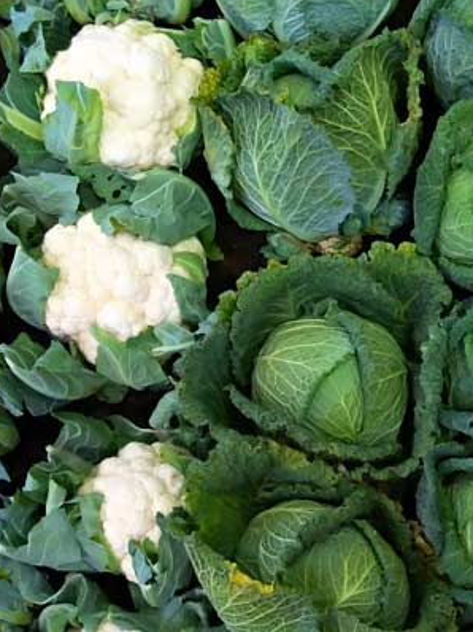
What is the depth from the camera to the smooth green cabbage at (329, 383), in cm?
153.4
